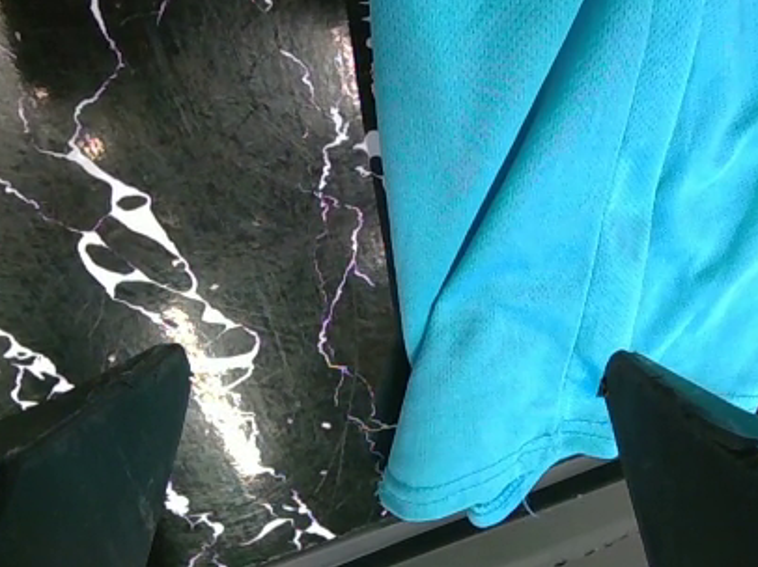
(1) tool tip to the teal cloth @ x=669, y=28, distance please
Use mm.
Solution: Approx. 110 mm
